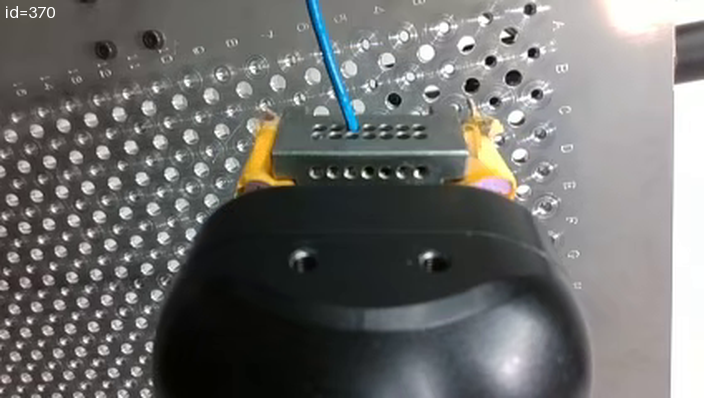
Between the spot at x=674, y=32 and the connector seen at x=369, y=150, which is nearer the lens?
connector seen at x=369, y=150

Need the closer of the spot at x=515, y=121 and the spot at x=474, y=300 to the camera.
spot at x=474, y=300

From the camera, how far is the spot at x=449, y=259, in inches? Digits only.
3.1

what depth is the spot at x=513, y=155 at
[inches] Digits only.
10.4

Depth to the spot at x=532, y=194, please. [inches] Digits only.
10.6

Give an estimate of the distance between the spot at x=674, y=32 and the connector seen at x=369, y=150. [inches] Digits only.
7.7

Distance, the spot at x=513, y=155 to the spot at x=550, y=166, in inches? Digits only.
0.8

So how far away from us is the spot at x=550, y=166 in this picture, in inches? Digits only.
10.3

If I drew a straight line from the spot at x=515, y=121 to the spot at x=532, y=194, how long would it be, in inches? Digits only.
1.6

